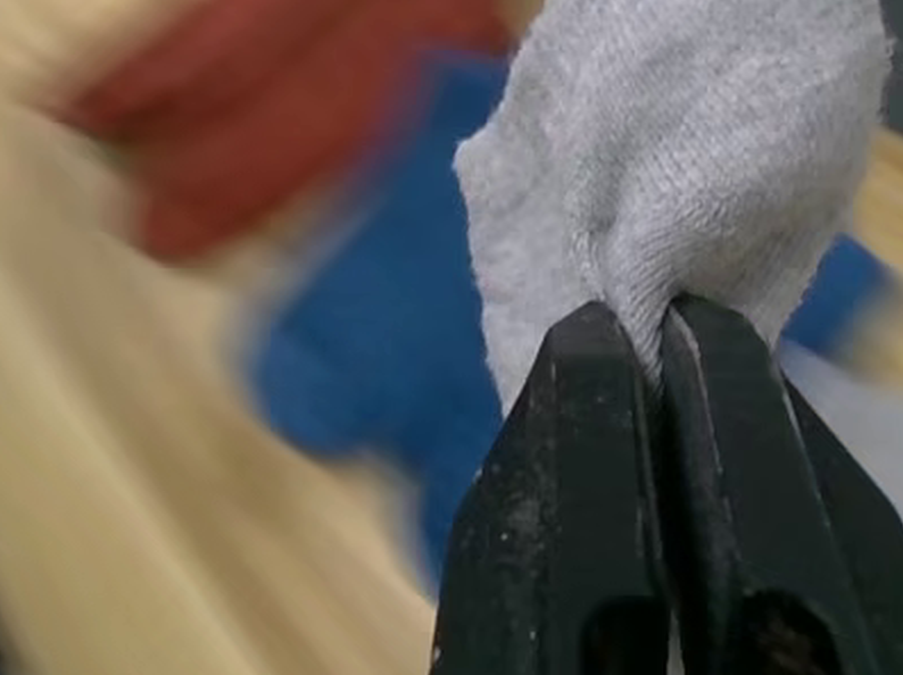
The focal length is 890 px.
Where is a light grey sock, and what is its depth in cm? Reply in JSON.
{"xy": [688, 73], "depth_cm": 9.7}
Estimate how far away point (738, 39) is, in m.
0.097
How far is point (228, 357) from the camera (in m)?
0.306
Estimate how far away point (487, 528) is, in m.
0.066
